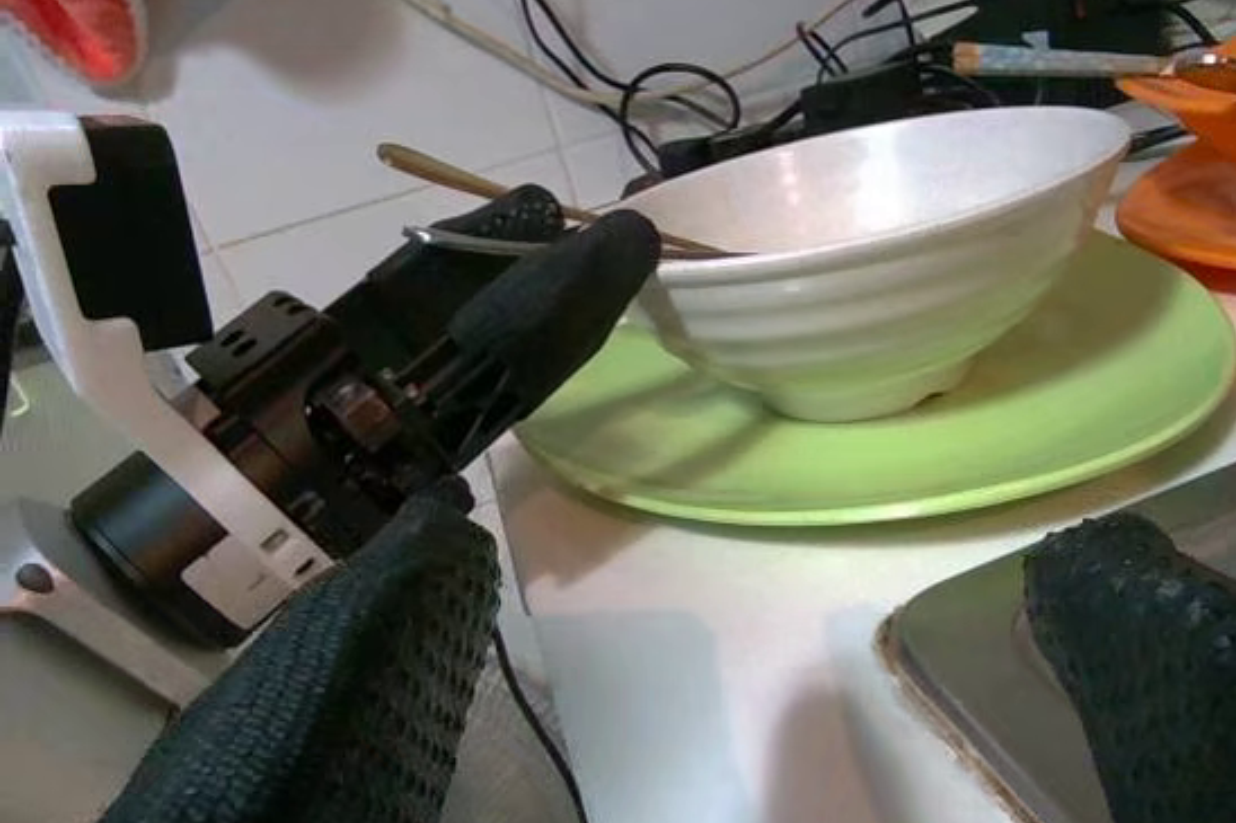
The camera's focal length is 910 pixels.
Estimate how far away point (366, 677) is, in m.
0.068
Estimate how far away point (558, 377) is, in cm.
20.8
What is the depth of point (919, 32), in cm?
63.4
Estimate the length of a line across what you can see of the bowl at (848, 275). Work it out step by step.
True size ≈ 11.4 cm
Opposite edges: (635, 317), (1086, 230)
Size in pixels = √((1086 − 635)² + (317 − 230)²) = 459 px
